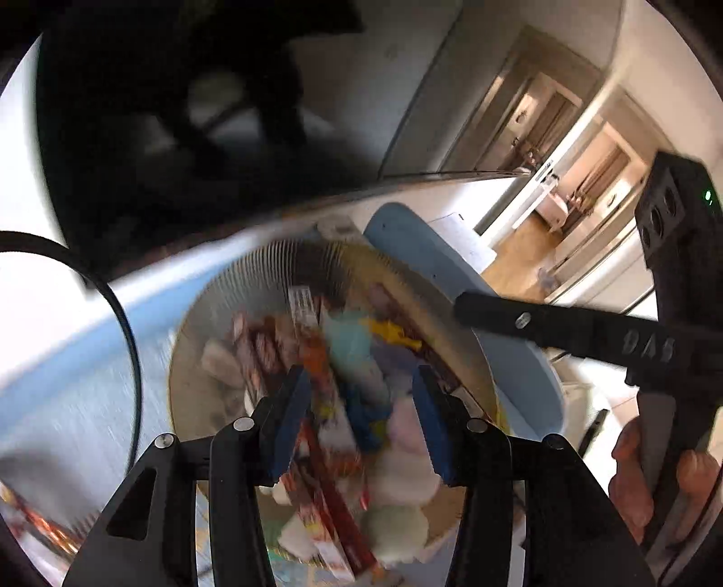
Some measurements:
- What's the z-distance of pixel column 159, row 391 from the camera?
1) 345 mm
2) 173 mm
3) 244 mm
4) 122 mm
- 2
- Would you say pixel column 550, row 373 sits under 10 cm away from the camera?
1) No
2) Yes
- 1
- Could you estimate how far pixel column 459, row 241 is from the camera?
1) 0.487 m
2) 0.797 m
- 2
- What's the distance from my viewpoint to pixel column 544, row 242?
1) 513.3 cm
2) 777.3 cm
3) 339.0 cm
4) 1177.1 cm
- 3
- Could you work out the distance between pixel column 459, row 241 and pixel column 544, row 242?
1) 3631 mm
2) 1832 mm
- 1
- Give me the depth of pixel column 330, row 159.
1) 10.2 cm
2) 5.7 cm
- 1
